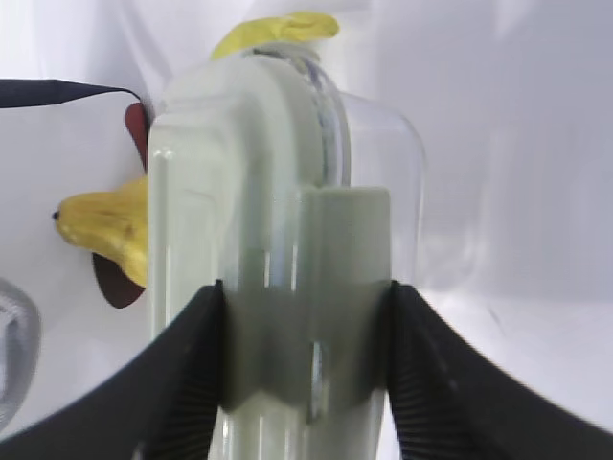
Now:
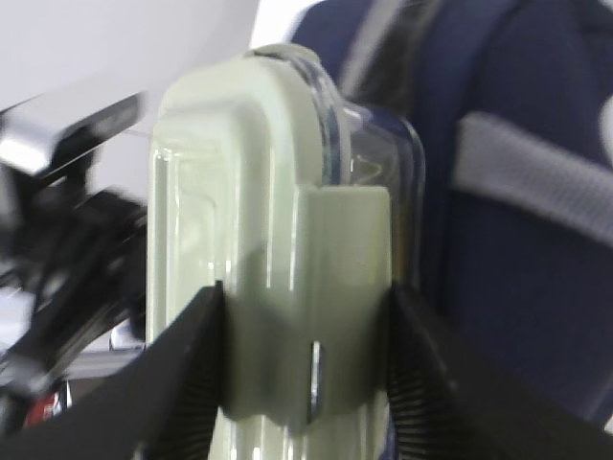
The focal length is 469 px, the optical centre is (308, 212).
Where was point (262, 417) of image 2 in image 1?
moved
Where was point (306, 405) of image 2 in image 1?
moved
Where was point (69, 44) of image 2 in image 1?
out of view
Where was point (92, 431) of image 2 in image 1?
on the gripper
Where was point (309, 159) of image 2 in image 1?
moved
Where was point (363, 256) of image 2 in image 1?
moved
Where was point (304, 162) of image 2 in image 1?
moved
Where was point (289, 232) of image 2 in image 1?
moved
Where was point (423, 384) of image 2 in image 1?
on the gripper
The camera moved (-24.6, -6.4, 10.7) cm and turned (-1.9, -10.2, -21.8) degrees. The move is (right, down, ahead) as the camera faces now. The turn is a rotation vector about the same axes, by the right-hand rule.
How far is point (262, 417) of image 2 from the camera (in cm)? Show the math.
In image 1: it moved, so can't triangulate
Depth ≈ 10.0 cm
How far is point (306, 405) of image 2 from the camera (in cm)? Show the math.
In image 1: it moved, so can't triangulate
Depth ≈ 9.5 cm
